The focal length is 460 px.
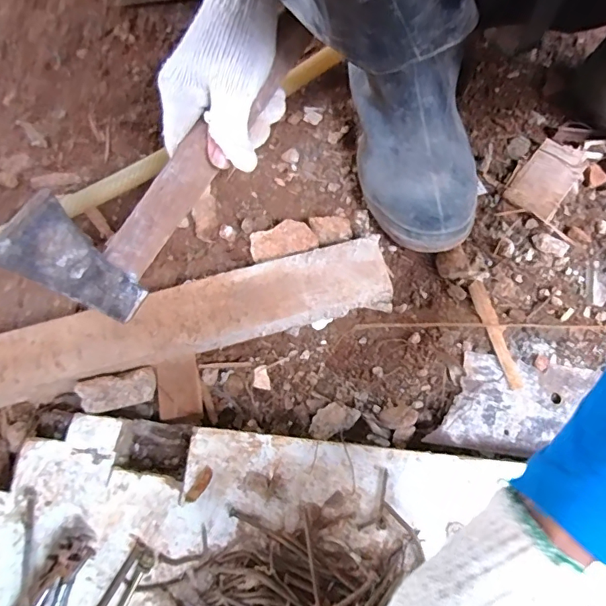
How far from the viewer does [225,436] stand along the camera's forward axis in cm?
34.9

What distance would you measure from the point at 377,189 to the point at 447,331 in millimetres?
142

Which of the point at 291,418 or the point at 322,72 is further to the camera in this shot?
the point at 322,72

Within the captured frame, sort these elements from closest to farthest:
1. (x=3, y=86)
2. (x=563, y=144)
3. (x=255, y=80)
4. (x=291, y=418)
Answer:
(x=255, y=80)
(x=291, y=418)
(x=563, y=144)
(x=3, y=86)

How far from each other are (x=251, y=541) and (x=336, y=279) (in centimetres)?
21.2

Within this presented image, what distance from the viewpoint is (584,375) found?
393mm

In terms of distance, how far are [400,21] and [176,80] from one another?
0.16 meters

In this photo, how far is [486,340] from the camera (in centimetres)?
40.0

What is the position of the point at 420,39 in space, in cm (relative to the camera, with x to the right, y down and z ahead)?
(7.7, -17.3, 29.8)

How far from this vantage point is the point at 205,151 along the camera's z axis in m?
0.35

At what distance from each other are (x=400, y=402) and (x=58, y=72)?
51.0 cm

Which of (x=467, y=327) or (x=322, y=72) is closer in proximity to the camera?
(x=467, y=327)

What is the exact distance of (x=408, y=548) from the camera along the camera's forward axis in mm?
315

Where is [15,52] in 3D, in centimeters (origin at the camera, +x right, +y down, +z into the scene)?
(-33.0, -28.7, 52.2)

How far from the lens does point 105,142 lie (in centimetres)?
49.0

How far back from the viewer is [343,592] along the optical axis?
30.3 centimetres

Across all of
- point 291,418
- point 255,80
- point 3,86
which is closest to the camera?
point 255,80

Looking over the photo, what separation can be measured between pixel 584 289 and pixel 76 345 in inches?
17.85

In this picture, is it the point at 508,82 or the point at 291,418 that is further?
the point at 508,82

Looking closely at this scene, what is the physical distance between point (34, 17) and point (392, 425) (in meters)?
0.60

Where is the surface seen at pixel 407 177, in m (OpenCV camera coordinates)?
(0.092, -0.110, 0.401)

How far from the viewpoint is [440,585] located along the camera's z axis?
0.21 meters

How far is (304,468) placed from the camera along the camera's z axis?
1.110ft
